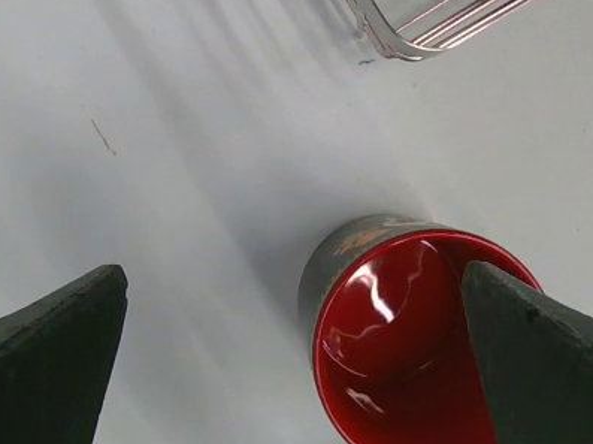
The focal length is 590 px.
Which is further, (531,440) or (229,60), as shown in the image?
(229,60)

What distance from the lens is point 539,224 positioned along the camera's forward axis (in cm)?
33.7

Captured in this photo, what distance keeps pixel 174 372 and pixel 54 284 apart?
0.272ft

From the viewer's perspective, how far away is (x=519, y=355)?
11.3cm

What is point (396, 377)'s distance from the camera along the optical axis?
30.2cm

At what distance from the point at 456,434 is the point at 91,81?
0.256m

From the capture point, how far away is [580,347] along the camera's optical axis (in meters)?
0.090

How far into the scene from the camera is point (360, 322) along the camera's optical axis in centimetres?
31.1

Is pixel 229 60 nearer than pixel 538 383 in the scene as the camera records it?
No

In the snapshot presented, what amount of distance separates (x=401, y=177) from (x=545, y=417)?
24.0cm

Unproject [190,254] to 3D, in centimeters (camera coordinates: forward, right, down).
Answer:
(32.7, -6.0, 1.8)

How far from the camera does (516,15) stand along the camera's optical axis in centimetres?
33.2

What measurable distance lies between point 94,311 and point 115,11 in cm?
24.0

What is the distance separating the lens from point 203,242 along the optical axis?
32.7 cm

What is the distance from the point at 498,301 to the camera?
0.125 metres

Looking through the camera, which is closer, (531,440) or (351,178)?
(531,440)

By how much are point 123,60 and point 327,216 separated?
0.143m

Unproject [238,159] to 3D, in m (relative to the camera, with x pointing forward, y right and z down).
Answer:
(0.326, -0.033, -0.036)

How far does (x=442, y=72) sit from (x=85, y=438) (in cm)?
27.9

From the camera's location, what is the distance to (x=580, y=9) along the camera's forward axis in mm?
334

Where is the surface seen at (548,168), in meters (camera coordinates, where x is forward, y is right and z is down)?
(0.336, 0.147, -0.032)
